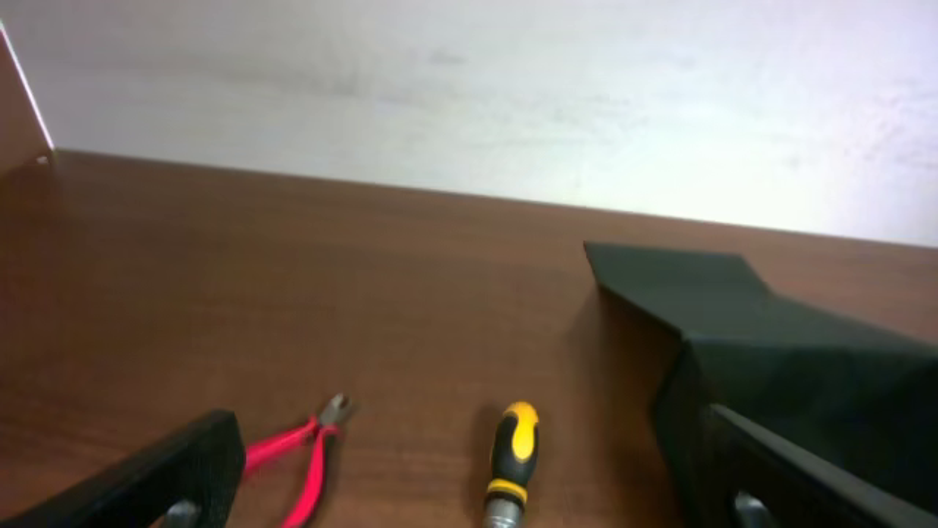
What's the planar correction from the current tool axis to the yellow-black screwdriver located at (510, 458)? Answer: right 26 millimetres, down 167 millimetres
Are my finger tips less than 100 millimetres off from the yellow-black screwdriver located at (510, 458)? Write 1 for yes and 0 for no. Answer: 0
